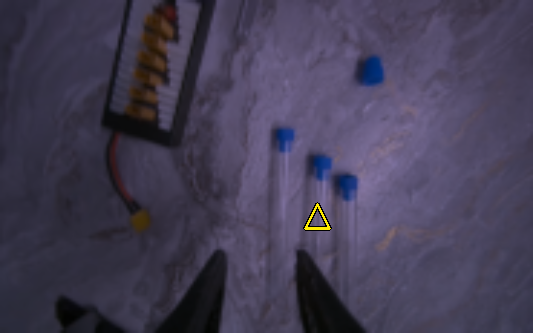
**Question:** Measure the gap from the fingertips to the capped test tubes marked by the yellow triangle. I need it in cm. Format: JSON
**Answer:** {"value_cm": 9.7}

